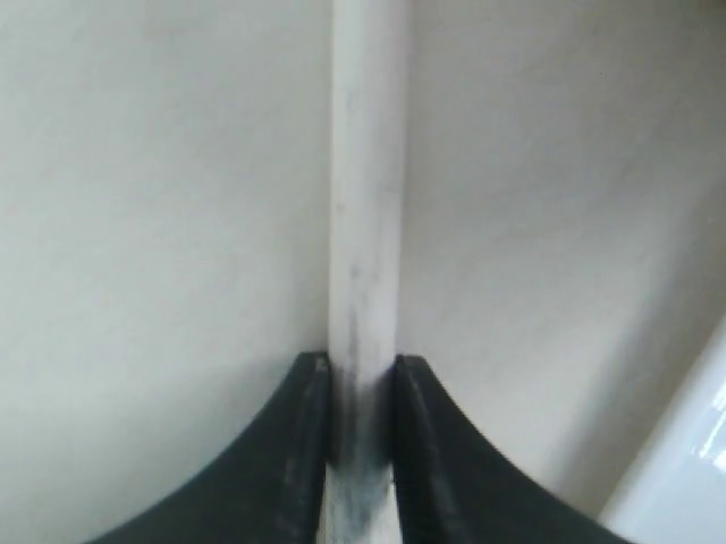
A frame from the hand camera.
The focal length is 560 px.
From the lens, the surface at 177,229 is about 11.3cm away.
From the lens, the surface at 207,60 is about 10.6cm away.
From the lens, the surface at 429,325 is about 12.2cm away.
From the lens, the surface at 665,85 is about 11.2cm away.
From the lens, the surface at 575,396 is about 12.8cm away.
